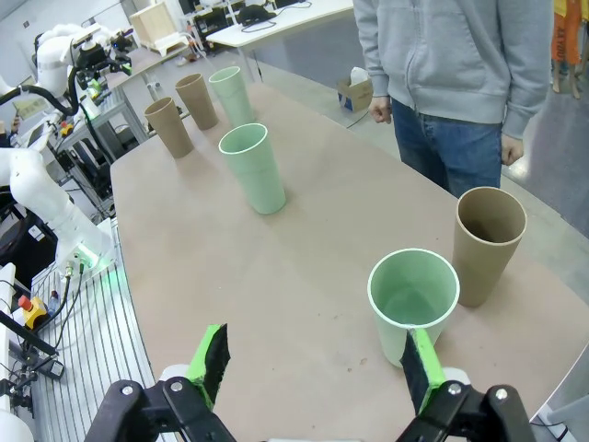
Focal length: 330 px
Tell me whether point <345, 319> is closer to the camera than point <383, 169>. Return a boolean.
True
How far away does point <195, 427> sit from the point where this was shot? Round it. Write numbers in words.
Seven centimetres.
closer one? point <244, 353> / point <393, 425>
Point <393, 425>.
From this vantage point, how far off is point <343, 139>? Round it. Write numbers in words.
Seventy-five centimetres.
depth from camera for point <167, 15>
Round it. Write numbers in words.
One hundred ninety-two centimetres.
Checking: how far is point <393, 425> from point <345, 319>? Round it. Write numbers in words.
Seventeen centimetres.
Give the 3D distance separating point <383, 169> and point <343, 139>. Round it. Write numbers in words.
Fifteen centimetres.
